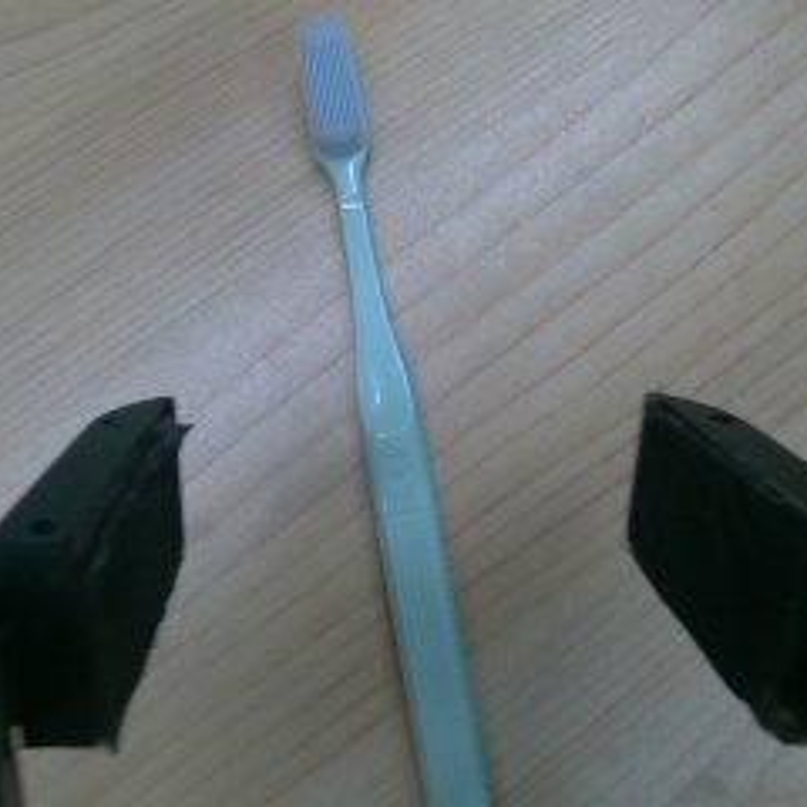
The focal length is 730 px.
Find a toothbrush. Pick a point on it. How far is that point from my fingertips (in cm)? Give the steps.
Where the fingertips would meet: at (395, 452), depth ~ 11.4 cm
Toothbrush: at (398, 469), depth ~ 15.1 cm
Forward = object depth - fingertip depth = 15.1 - 11.4 = 3.7 cm
Right of the fingertips ~ 0.4 cm
Down from the fingertips ~ 0.6 cm
Distance = sqrt(forward**2 + right**2 + down**2) = sqrt(3.7**2 + 0.4**2 + 0.6**2) = 3.8 cm
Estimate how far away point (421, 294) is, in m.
0.157
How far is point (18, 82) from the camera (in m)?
0.164
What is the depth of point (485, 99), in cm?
15.9
